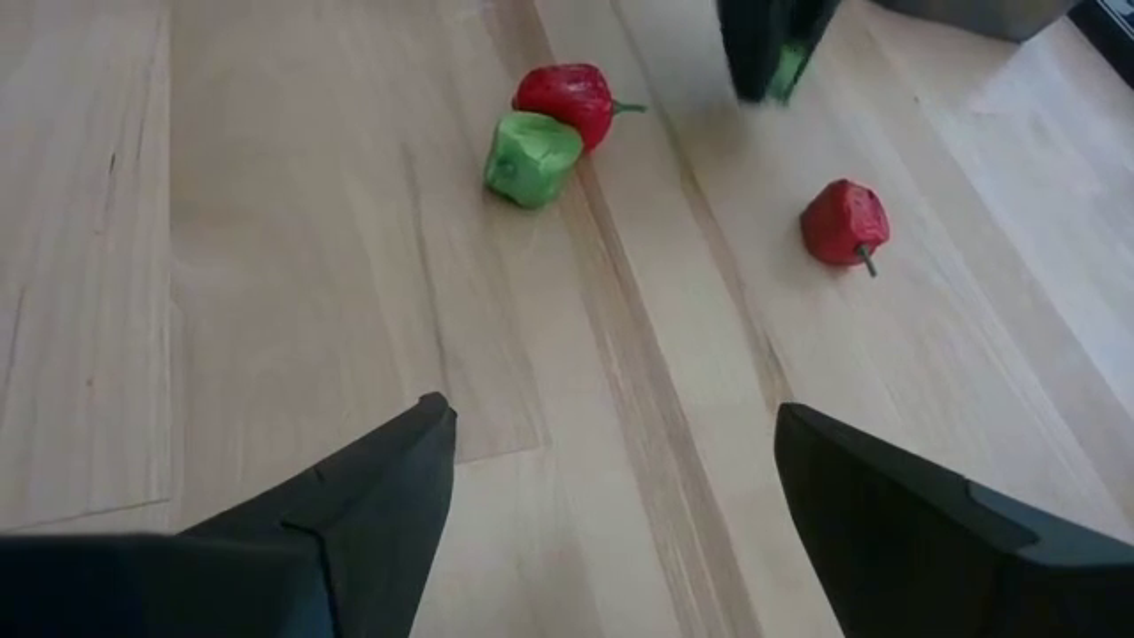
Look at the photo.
Q1. For a two-finger grasp, how wide is the green pepper located at (537, 144) in mm?
A1. 26

Q2. Say the depth of the green pepper located at (537, 144). [mm]
A2. 190

Q3. I'd like to know the distance between the green pepper located at (537, 144) and the red pepper located at (564, 91). [mm]
A3. 31

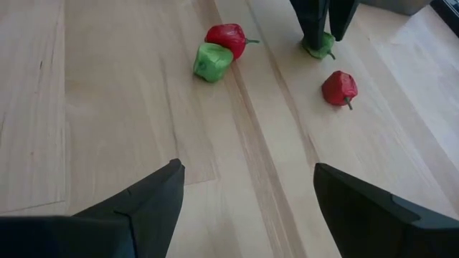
Q4. Say the depth of the green pepper located at (214, 56). [mm]
A4. 188

